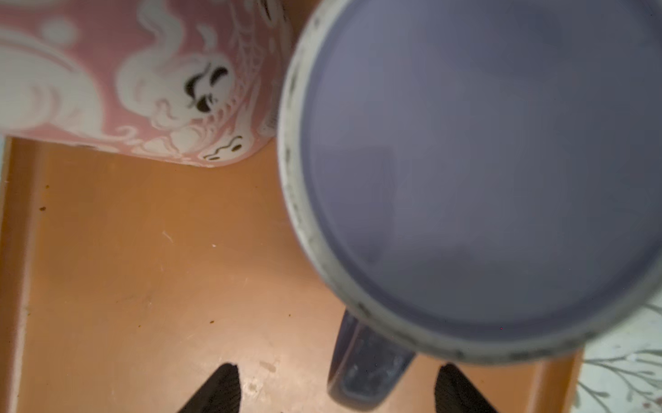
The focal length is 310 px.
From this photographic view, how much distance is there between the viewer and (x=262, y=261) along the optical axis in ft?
0.481

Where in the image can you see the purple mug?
[498, 144]

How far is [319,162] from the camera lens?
0.056 metres

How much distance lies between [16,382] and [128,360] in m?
0.066

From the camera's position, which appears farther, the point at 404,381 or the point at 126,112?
the point at 404,381

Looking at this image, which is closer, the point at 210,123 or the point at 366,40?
the point at 366,40

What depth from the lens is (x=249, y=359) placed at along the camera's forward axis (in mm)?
150

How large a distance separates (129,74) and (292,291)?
0.106m

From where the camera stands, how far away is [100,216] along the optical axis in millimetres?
156

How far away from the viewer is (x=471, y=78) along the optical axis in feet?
0.174

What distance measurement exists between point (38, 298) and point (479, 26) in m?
0.222

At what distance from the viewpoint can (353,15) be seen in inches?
2.14

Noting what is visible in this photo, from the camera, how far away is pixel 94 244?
157 mm

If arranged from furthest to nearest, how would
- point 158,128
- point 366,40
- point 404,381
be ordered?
point 404,381 > point 158,128 > point 366,40

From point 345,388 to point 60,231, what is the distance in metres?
0.165

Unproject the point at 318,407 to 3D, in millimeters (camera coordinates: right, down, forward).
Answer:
(-6, 90, 146)

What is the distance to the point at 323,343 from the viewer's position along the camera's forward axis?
144 millimetres

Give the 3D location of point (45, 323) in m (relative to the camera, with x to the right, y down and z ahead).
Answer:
(-0.149, 0.057, 0.163)
